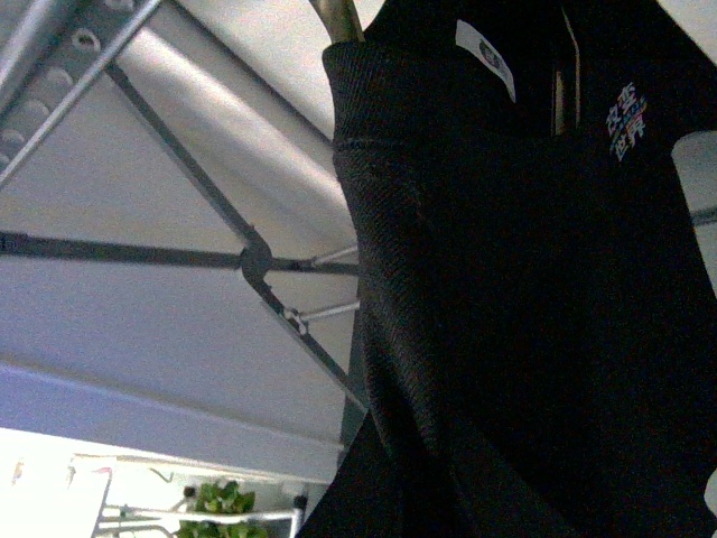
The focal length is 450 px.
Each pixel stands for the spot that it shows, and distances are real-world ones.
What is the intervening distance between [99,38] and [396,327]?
1.247ft

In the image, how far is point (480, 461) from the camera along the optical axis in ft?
0.224

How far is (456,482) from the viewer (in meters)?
0.067

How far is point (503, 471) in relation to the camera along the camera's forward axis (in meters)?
0.067

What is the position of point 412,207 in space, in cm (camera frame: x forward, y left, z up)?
(7.6, -0.9, 1.1)

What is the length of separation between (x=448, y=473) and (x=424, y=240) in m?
0.037

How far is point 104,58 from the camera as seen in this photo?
13.87 inches

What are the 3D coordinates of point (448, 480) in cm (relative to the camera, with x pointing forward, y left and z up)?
(7.0, -1.4, -3.2)

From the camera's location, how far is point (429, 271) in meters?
0.075

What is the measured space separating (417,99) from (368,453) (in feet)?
0.203

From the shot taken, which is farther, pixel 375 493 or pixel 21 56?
pixel 21 56

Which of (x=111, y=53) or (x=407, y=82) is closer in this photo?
(x=407, y=82)

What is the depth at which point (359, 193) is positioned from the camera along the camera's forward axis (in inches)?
3.02

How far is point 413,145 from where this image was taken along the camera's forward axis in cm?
7.9

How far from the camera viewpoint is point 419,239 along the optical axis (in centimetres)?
7.5

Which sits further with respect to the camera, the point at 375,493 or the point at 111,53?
the point at 111,53

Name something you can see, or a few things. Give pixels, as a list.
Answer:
- T-shirt (527,281)
- white stand (146,513)

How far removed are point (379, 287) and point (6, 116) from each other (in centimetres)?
47.6
